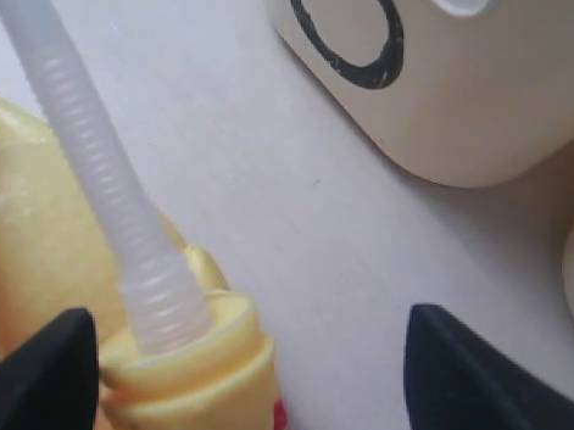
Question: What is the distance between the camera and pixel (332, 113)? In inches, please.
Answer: Approx. 10.5 in.

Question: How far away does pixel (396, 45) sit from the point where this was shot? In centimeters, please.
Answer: Approx. 20.5 cm.

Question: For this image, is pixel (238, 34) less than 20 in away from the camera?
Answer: Yep.

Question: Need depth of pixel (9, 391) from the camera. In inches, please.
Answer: Approx. 3.3 in.

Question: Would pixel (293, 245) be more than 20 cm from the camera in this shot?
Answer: Yep.

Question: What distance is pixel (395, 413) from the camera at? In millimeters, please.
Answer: Approx. 223 mm.

